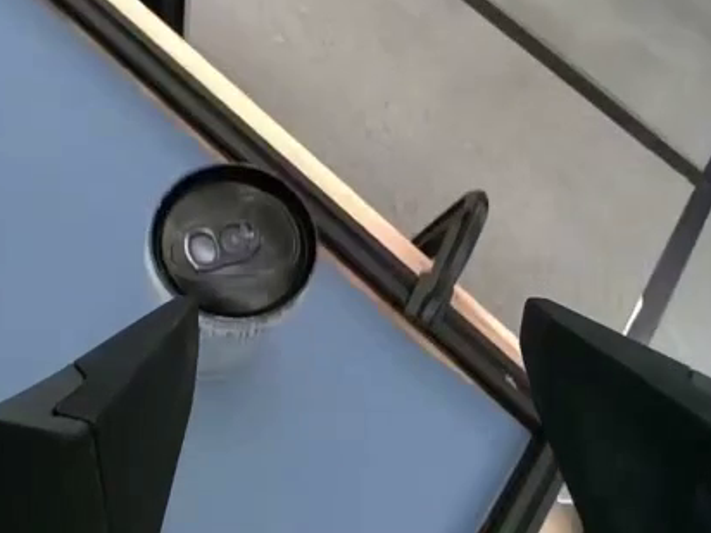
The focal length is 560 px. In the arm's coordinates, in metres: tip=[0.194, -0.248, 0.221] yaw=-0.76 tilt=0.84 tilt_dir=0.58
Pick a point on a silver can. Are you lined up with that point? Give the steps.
Silver can: at (232, 252)
Where the gripper would land if lowered straight down: (237, 433)
Offset right in the image ≈ -0.022 m
Offset up in the image ≈ 0.039 m
Image right, in the arm's axes = (cos(yaw), sin(yaw)) = (cos(-0.76), sin(-0.76)) = (0.725, -0.689)
Image up, in the arm's axes = (-sin(yaw), cos(yaw)) = (0.689, 0.725)
Move = offset right × image right + offset up × image up = -0.022 × (0.725, -0.689) + 0.039 × (0.689, 0.725) = (0.011, 0.043) m
New position = tip + move = (0.194, -0.248) + (0.011, 0.043) = (0.205, -0.205) m
Length of the move = √(0.011² + 0.043²) = 0.044 m
Lined up (within 0.02 m)? 0.044 ≥ 0.02, so no
